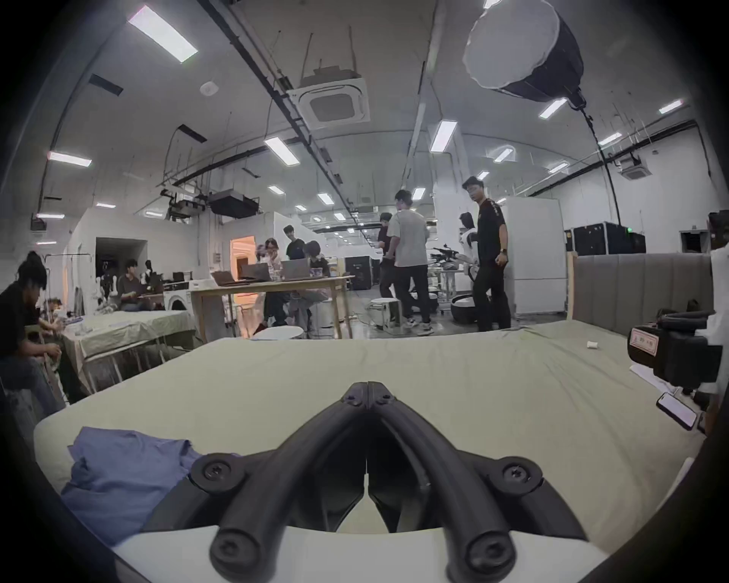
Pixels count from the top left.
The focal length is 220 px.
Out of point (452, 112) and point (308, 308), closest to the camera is point (308, 308).
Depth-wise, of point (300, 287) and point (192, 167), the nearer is point (300, 287).
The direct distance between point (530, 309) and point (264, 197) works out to 8.84m.
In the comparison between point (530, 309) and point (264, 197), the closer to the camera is point (530, 309).
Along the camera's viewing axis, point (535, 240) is 2.42m out.
